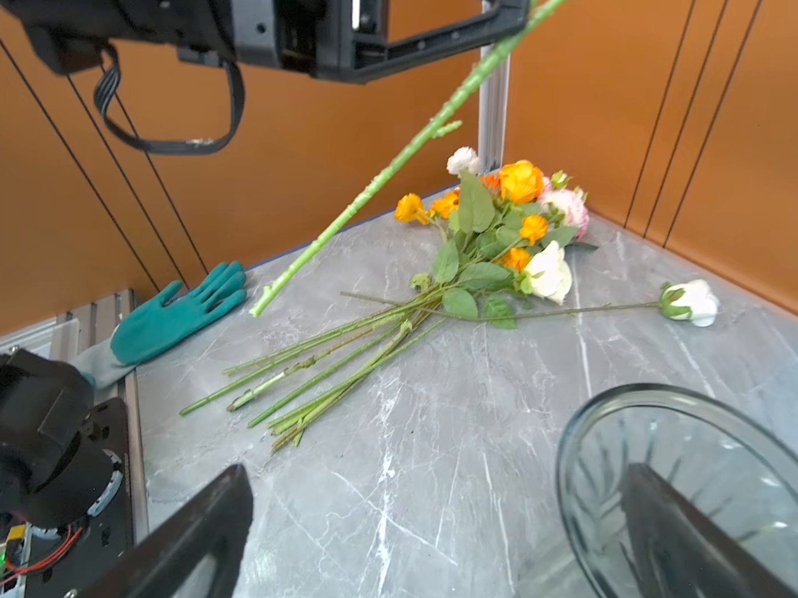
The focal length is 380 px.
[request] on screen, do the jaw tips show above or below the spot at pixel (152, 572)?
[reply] above
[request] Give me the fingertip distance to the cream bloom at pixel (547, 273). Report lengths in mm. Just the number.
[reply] 420
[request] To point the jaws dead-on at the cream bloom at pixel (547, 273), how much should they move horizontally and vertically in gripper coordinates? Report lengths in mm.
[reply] right by 139 / down by 132
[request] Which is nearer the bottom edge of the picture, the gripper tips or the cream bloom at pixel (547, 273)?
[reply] the gripper tips
